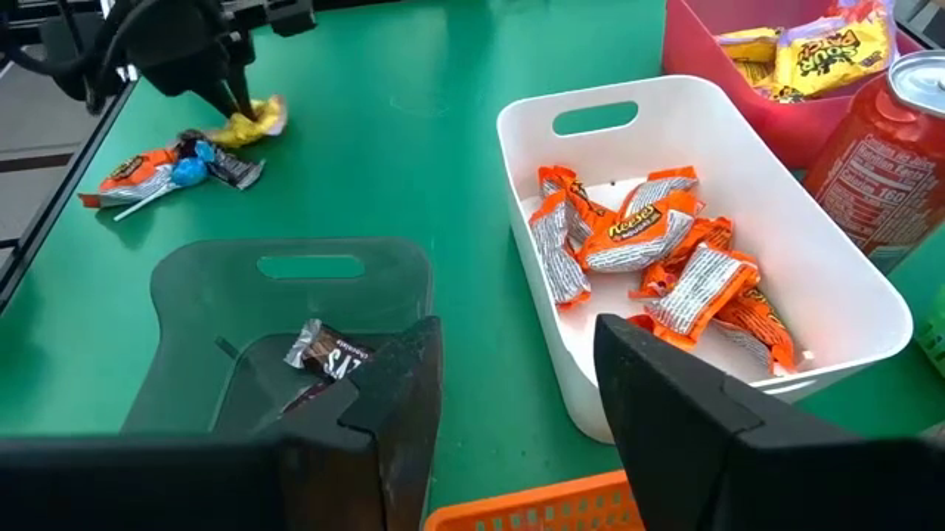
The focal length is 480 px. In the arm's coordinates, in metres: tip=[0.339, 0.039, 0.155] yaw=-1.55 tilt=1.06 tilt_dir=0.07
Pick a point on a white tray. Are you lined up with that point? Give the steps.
White tray: at (827, 280)
Spot straight below the gripper: (520, 511)
Gap right in the picture ≈ 0.151 m
Gap up in the picture ≈ 0.082 m
Picture right, in the arm's axes = (cos(yaw), sin(yaw)) = (cos(-1.55), sin(-1.55)) = (0.021, -1.000)
Picture up, in the arm's axes = (-sin(yaw), cos(yaw)) = (1.000, 0.021)
Move = gap right × picture right + gap up × picture up = 0.151 × (0.021, -1.000) + 0.082 × (1.000, 0.021) = (0.085, -0.149) m
Goal = tip + move = (0.339, 0.039) + (0.085, -0.149) = (0.424, -0.110) m
Distance to move = √(0.085² + (-0.149)²) = 0.172 m
Lined up (within 0.02 m)? 0.172 ≥ 0.02, so no
